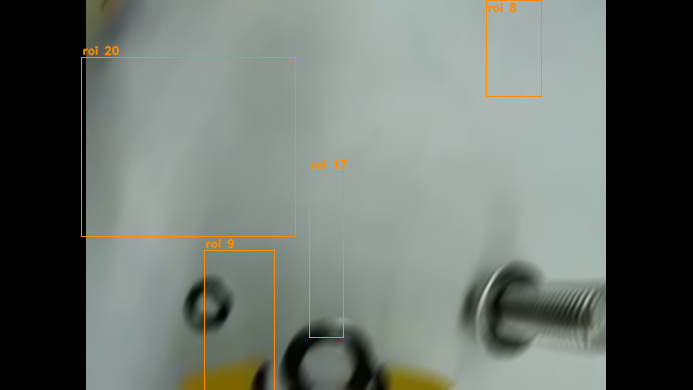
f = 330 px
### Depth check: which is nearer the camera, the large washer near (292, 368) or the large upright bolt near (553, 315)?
Should be the large upright bolt.

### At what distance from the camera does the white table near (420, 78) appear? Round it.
That's 15 cm.

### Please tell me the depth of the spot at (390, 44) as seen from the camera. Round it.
Depth: 16 cm.

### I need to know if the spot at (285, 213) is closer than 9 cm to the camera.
no

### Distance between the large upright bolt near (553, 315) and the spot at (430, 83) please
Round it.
Straight line: 12 cm.

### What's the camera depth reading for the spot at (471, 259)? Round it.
Looks like 13 cm.

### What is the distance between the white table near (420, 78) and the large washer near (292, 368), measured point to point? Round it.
It comes to 14 cm.

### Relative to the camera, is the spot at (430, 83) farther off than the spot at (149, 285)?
yes

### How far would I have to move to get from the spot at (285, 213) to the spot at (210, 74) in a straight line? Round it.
Approximately 8 cm.

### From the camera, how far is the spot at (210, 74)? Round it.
It's about 14 cm away.

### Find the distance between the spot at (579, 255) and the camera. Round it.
Approximately 14 cm.

